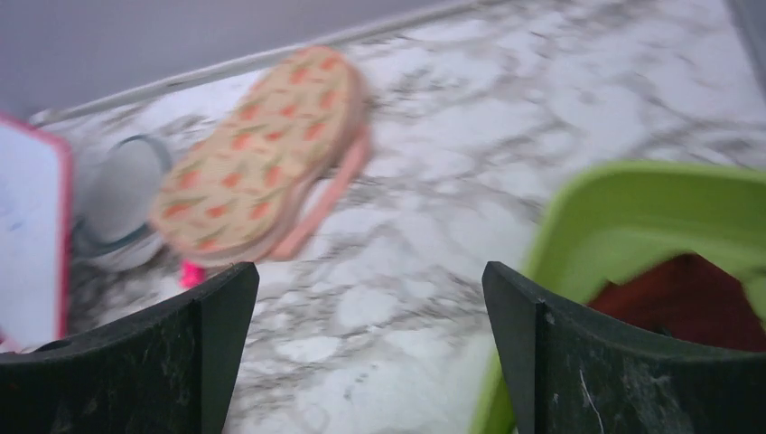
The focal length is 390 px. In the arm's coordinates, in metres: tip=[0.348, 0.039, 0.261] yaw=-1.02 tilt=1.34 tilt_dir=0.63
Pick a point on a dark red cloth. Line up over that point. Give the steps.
Dark red cloth: at (695, 294)
Spot straight below the gripper: (467, 348)
Gap right in the picture ≈ 0.163 m
Gap up in the picture ≈ 0.016 m
Picture right, in the arm's axes = (cos(yaw), sin(yaw)) = (cos(-1.02), sin(-1.02)) = (0.523, -0.852)
Picture up, in the arm's axes = (-sin(yaw), cos(yaw)) = (0.852, 0.523)
Move = gap right × picture right + gap up × picture up = 0.163 × (0.523, -0.852) + 0.016 × (0.852, 0.523) = (0.099, -0.131) m
New position = tip + move = (0.348, 0.039) + (0.099, -0.131) = (0.447, -0.092) m
Distance to move = √(0.099² + (-0.131)²) = 0.164 m
Already lined up (within 0.02 m)? 0.164 ≥ 0.02, so no
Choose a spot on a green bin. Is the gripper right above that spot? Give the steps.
Green bin: at (632, 204)
Spot straight below the gripper: (467, 348)
Gap right in the picture ≈ 0.152 m
Gap up in the picture ≈ 0.099 m
Picture right, in the arm's axes = (cos(yaw), sin(yaw)) = (cos(-1.02), sin(-1.02)) = (0.523, -0.852)
Picture up, in the arm's axes = (-sin(yaw), cos(yaw)) = (0.852, 0.523)
Move = gap right × picture right + gap up × picture up = 0.152 × (0.523, -0.852) + 0.099 × (0.852, 0.523) = (0.164, -0.078) m
New position = tip + move = (0.348, 0.039) + (0.164, -0.078) = (0.512, -0.039) m
Distance to move = √(0.164² + (-0.078)²) = 0.182 m
Lined up (within 0.02 m)? 0.182 ≥ 0.02, so no
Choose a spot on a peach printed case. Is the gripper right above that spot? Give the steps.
Peach printed case: at (262, 158)
Spot straight below the gripper: (467, 348)
Gap right in the picture ≈ -0.225 m
Gap up in the picture ≈ 0.237 m
Picture right, in the arm's axes = (cos(yaw), sin(yaw)) = (cos(-1.02), sin(-1.02)) = (0.523, -0.852)
Picture up, in the arm's axes = (-sin(yaw), cos(yaw)) = (0.852, 0.523)
Move = gap right × picture right + gap up × picture up = -0.225 × (0.523, -0.852) + 0.237 × (0.852, 0.523) = (0.084, 0.316) m
New position = tip + move = (0.348, 0.039) + (0.084, 0.316) = (0.432, 0.355) m
Distance to move = √(0.084² + 0.316²) = 0.327 m
Lined up (within 0.02 m)? 0.327 ≥ 0.02, so no
